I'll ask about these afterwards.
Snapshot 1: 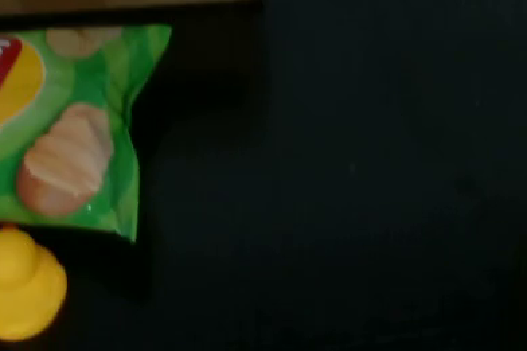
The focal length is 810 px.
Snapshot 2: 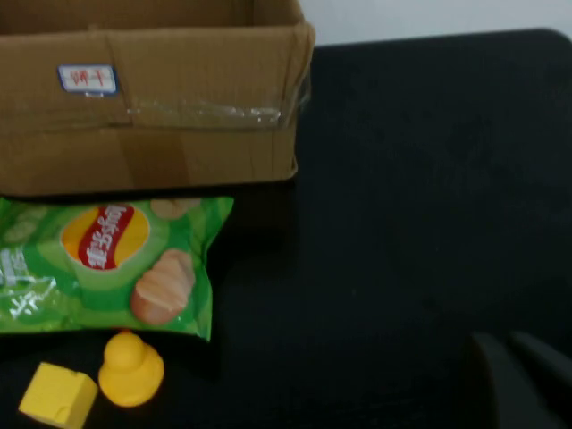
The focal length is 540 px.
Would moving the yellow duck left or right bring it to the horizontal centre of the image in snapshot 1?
Right.
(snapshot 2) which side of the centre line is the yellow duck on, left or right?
Left.
